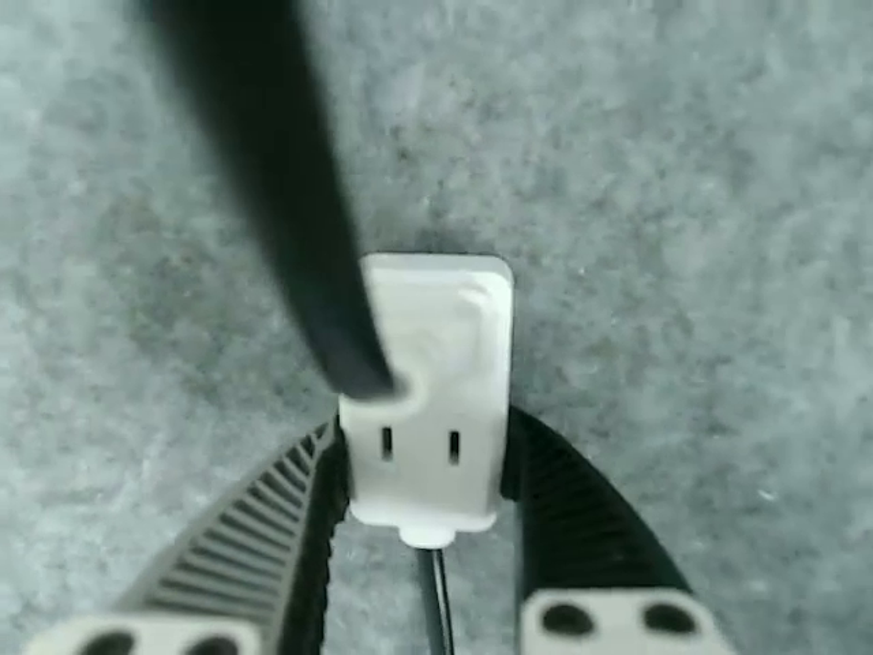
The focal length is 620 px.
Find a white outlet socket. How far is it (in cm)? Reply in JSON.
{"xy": [426, 355], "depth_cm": 10.7}
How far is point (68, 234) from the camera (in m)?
0.115
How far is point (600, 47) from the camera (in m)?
0.097
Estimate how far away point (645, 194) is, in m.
0.106
